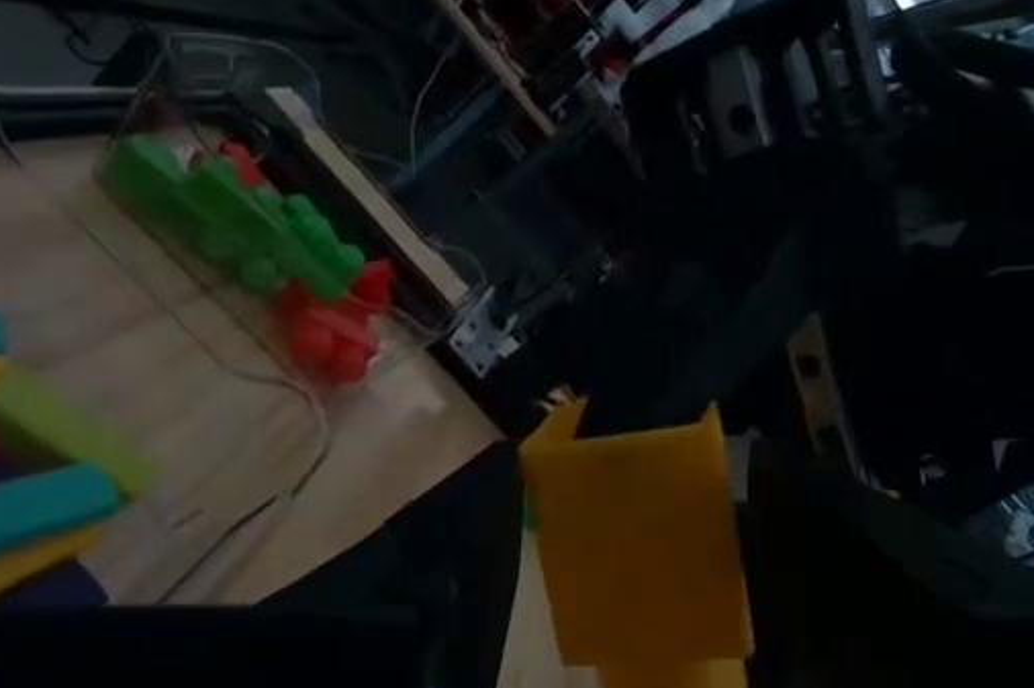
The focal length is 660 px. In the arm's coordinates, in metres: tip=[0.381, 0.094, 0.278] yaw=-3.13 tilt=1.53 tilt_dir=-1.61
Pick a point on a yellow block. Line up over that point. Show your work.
Yellow block: pixel (638, 542)
Going straight down, the gripper lands at: (641, 472)
Offset right in the image ≈ 0.002 m
Offset up in the image ≈ -0.012 m
Image right, in the arm's axes = (cos(yaw), sin(yaw)) = (cos(-3.13), sin(-3.13)) = (-1.000, -0.012)
Image up, in the arm's axes = (-sin(yaw), cos(yaw)) = (0.012, -1.000)
Move = offset right × image right + offset up × image up = 0.002 × (-1.000, -0.012) + (-0.012) × (0.012, -1.000) = (-0.002, 0.012) m
Goal = tip + move = (0.381, 0.094) + (-0.002, 0.012) = (0.379, 0.106) m
Length of the move = √((-0.002)² + 0.012²) = 0.012 m
Lined up before the move (within 0.02 m)? 0.012 < 0.02, so yes
